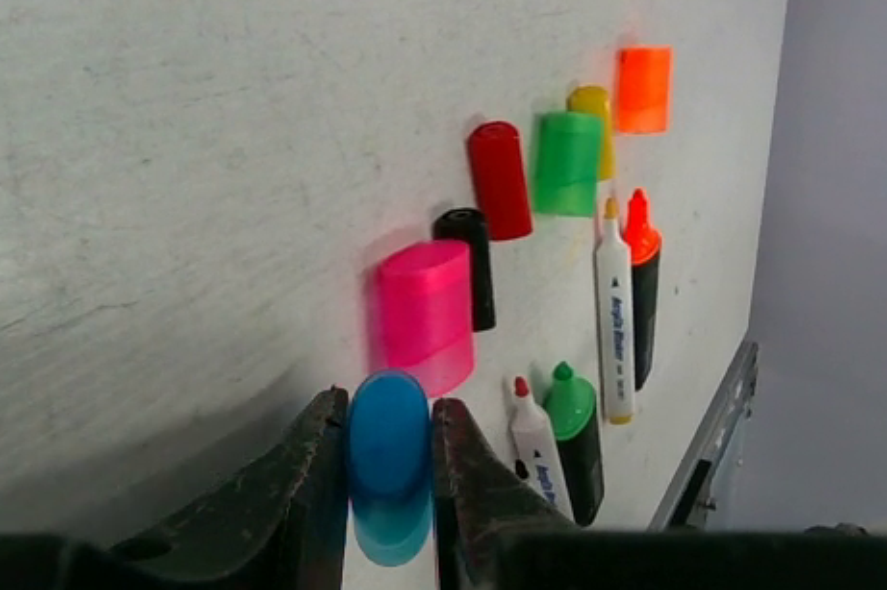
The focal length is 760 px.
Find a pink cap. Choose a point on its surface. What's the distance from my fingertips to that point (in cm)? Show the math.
Where the fingertips would meet: at (393, 413), depth ~ 14.9 cm
Pink cap: at (424, 277), depth ~ 16.3 cm
Forward = object depth - fingertip depth = 16.3 - 14.9 = 1.4 cm
Right of the fingertips ~ 0.6 cm
Down from the fingertips ~ -2.8 cm
Total distance = sqrt(forward**2 + right**2 + down**2) = sqrt(1.4**2 + 0.6**2 + (-2.8)**2) = 3.2 cm
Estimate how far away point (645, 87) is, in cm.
27.7
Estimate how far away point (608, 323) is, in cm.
30.6
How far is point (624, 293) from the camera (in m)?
0.297
